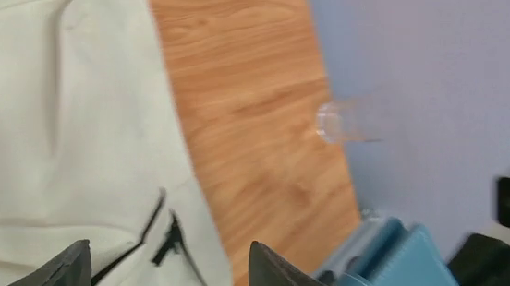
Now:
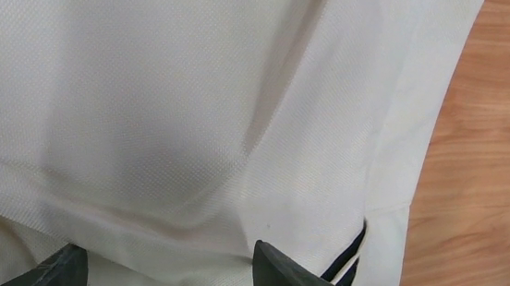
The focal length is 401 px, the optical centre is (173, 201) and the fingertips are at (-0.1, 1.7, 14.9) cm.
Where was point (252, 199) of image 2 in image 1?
[77, 189]
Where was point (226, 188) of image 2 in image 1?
[56, 186]
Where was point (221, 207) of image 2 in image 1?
[59, 199]
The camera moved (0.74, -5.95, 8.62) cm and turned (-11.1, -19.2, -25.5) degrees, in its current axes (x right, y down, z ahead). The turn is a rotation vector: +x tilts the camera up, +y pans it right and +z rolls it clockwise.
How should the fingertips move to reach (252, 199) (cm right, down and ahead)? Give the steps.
In image 1: (77, 189)
Lens distortion: small
With the camera's turn undone = (77, 189) rotated by (11.1, 19.2, 25.5) degrees = (241, 101)
Shift in y = 101 - 199 = -98 px
Pixels from centre = 101 - 201 = -100 px
Depth = (focal length * move down - pixels from centre * move ahead) / shift = (401 * (-5.95) - (-100) * 8.62) / (-98) = (-2385.95 - (-862)) / (-98) = -1523.95 / (-98) = 15.6 cm
Right of the camera = (x - centre x) * depth / focal length = (252 - 173) * 15.6 / 401 = 3.1 cm
Down from the camera = (y - centre y) * depth / focal length = (199 - 201) * 15.6 / 401 = -0.1 cm
Offset = (right, down, depth) - fingertips = (3.1, -0.1, 15.6) - (-0.1, 1.7, 14.9) = (3.2, -1.8, 0.7) cm
Is that point where the fingertips would close? no
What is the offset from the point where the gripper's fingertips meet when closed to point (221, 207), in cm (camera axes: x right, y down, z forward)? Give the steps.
In image 1: (59, 199)
Lens distortion: small
With the camera's turn undone = (59, 199) rotated by (11.1, 19.2, 25.5) degrees = (220, 104)
Shift in y = 104 - 207 = -103 px
Pixels from centre = 104 - 201 = -97 px
Depth = (focal length * move down - pixels from centre * move ahead) / shift = (401 * (-5.95) - (-97) * 8.62) / (-103) = (-2385.95 - (-836.14)) / (-103) = -1549.81 / (-103) = 15.0 cm
Right of the camera = (x - centre x) * depth / focal length = (221 - 173) * 15.0 / 401 = 1.8 cm
Down from the camera = (y - centre y) * depth / focal length = (207 - 201) * 15.0 / 401 = 0.2 cm
Offset = (right, down, depth) - fingertips = (1.8, 0.2, 15.0) - (-0.1, 1.7, 14.9) = (1.9, -1.5, 0.1) cm
Is that point where the fingertips would close? maybe
